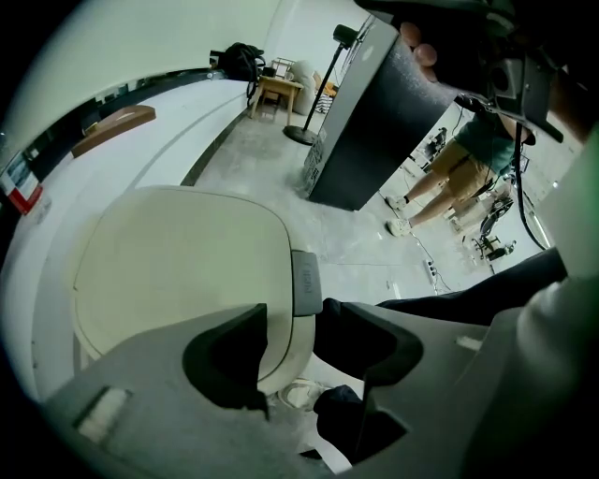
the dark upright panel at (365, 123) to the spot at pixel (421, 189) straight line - 38.5 inches
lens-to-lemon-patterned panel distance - not visible
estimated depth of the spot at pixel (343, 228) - 31.5 inches
